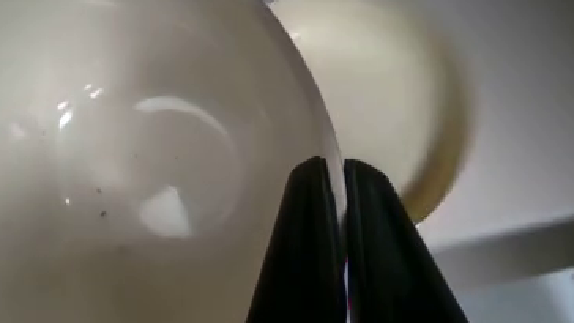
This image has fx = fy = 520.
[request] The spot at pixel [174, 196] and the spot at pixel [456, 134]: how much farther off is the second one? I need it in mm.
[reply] 62
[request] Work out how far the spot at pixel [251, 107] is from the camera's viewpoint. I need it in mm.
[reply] 157
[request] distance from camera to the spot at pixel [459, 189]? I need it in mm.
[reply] 227
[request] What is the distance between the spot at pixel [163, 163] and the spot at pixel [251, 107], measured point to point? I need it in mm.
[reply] 39
